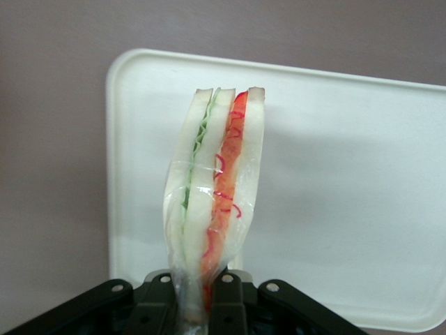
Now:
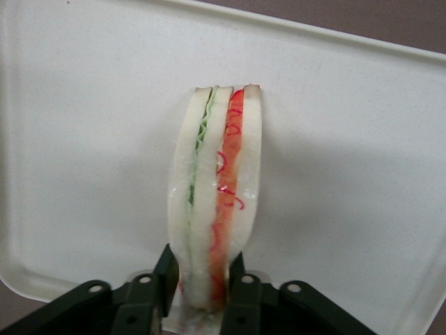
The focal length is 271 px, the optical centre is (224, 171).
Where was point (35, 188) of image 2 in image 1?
[144, 214]
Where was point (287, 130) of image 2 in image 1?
[346, 151]
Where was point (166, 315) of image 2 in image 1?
on the gripper
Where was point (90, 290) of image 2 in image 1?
on the gripper
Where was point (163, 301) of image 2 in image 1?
on the gripper
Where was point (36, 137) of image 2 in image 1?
[146, 174]
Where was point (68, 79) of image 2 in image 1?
[174, 127]
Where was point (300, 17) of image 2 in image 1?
[354, 68]
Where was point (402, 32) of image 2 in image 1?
[429, 73]
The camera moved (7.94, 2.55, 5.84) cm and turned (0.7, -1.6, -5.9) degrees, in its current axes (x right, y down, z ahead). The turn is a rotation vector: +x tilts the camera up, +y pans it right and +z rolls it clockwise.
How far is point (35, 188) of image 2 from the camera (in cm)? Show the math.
In image 1: (144, 214)
Lens distortion: small
Without the rotation = (144, 214) rotated by (-0.7, 1.6, 5.9) degrees = (148, 209)
Parallax in x = 148 - 35 = 113 px
Pixels from centre = 148 - 224 = -76 px
Depth = (focal length * move right - pixels from centre * move ahead) / parallax = (271 * 7.94 - (-76) * 5.84) / 113 = (2151.74 - (-443.84)) / 113 = 2595.58 / 113 = 23.0 cm
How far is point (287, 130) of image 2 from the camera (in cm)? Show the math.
In image 1: (346, 151)
Lens distortion: small
Without the rotation = (346, 151) rotated by (-0.7, 1.6, 5.9) degrees = (356, 167)
Parallax in x = 356 - 287 = 69 px
Pixels from centre = 356 - 224 = 132 px
Depth = (focal length * move right - pixels from centre * move ahead) / parallax = (271 * 7.94 - 132 * 5.84) / 69 = (2151.74 - 770.88) / 69 = 1380.86 / 69 = 20.0 cm
